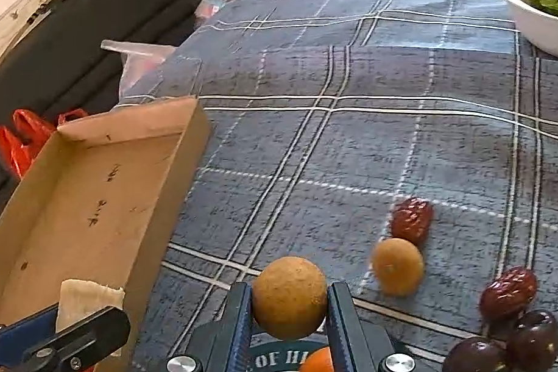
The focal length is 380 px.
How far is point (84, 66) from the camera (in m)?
0.98
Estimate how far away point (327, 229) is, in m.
0.22
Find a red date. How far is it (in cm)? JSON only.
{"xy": [512, 293], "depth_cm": 14.1}
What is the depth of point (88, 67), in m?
0.99
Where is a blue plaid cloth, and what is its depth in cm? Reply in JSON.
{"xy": [353, 89], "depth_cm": 28.7}
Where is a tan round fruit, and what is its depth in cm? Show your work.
Location: (292, 288)
Endpoints: (289, 256), (289, 339)
Size in the image = 339 − 256 = 83 px
True size ≈ 2.6 cm
Distance = focal length × true size / size in the image = 380 × 2.6 / 83 = 11.9 cm
